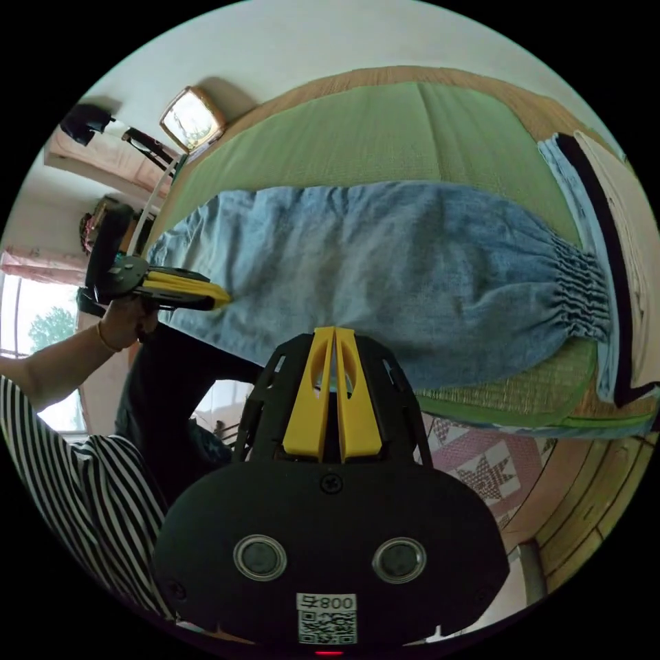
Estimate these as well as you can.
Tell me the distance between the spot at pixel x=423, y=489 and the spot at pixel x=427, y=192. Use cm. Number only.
28.2

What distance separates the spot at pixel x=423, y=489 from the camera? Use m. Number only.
0.042

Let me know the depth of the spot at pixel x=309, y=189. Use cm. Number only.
24.5

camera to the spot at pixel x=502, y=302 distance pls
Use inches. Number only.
6.0

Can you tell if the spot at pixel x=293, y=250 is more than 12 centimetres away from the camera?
yes

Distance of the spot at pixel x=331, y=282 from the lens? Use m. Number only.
0.221

